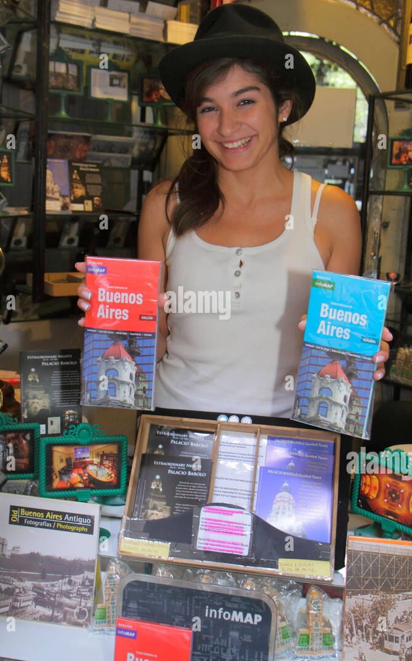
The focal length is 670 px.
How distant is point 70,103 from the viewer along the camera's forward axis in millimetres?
4379

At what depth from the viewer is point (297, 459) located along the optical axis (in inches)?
51.0

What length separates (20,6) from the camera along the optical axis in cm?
389

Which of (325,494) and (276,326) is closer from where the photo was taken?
(325,494)

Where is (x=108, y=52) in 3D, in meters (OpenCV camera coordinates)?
(-0.64, -1.83, 4.42)

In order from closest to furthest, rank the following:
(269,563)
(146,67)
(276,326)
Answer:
(269,563) < (276,326) < (146,67)

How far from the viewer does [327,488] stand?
50.1 inches

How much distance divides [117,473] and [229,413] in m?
0.29

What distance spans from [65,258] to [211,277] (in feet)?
9.49

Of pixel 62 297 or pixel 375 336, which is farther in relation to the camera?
pixel 62 297

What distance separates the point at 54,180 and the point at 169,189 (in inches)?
101

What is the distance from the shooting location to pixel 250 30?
1669 millimetres

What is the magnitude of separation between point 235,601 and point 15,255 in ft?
10.9

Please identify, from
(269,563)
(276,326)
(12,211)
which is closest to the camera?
(269,563)

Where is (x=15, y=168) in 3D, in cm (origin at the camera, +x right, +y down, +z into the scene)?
(-114, -96, 399)

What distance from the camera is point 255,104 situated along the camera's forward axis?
1.66m

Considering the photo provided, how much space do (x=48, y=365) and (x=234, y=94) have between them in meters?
0.80

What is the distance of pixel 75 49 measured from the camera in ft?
13.9

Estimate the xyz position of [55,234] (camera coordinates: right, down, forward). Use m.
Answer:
(-0.98, -0.62, 4.36)

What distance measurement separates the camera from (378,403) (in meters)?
4.08

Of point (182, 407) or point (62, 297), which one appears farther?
point (62, 297)

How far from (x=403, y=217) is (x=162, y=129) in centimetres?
179

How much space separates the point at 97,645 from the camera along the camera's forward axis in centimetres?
127
